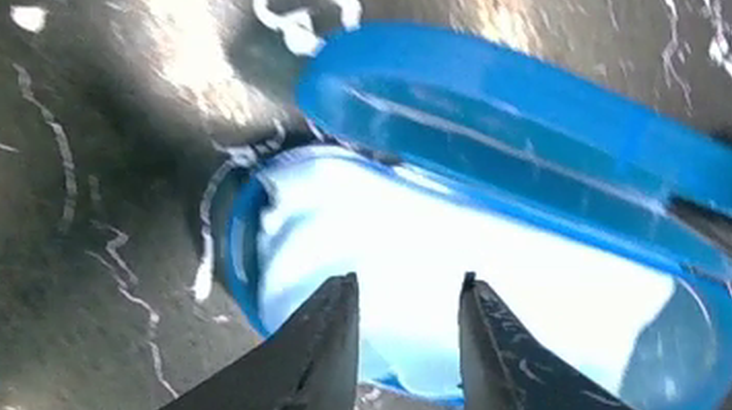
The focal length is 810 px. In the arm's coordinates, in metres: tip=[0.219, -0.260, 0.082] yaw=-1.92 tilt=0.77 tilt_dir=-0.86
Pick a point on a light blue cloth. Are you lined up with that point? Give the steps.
Light blue cloth: at (388, 225)
Spot straight below the gripper: (303, 218)
Error right in the image ≈ 0.024 m
Error up in the image ≈ -0.004 m
Image right, in the arm's axes = (cos(yaw), sin(yaw)) = (cos(-1.92), sin(-1.92)) = (-0.342, -0.940)
Image up, in the arm's axes = (-sin(yaw), cos(yaw)) = (0.940, -0.342)
Move = error right × image right + error up × image up = 0.024 × (-0.342, -0.940) + (-0.004) × (0.940, -0.342) = (-0.012, -0.021) m
Target = tip + move = (0.219, -0.260) + (-0.012, -0.021) = (0.207, -0.281) m
Length of the move = √((-0.012)² + (-0.021)²) = 0.024 m
Lined up (within 0.02 m)? 0.024 ≥ 0.02, so no
